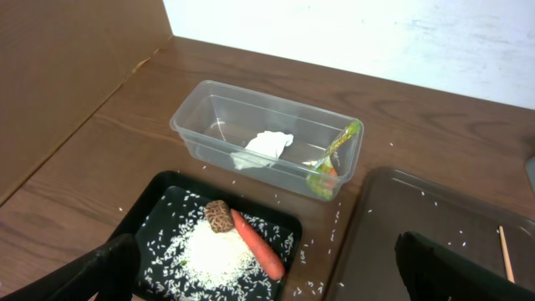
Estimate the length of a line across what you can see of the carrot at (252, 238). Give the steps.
Real size ~ 13.3 cm
Opposite edges: (231, 210), (281, 277)
Size in the image = sqrt((281 - 231)**2 + (277 - 210)**2) = 84 px
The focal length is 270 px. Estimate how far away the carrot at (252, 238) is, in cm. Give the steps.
Distance = focal length * real size / size in the image = 270 * 13.3 / 84 = 42.8 cm
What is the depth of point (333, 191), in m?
0.453
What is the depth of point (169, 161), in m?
0.537
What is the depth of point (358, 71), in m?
0.689
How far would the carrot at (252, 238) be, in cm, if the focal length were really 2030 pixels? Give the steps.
Distance = focal length * real size / size in the image = 2030 * 13.3 / 84 = 321.4 cm
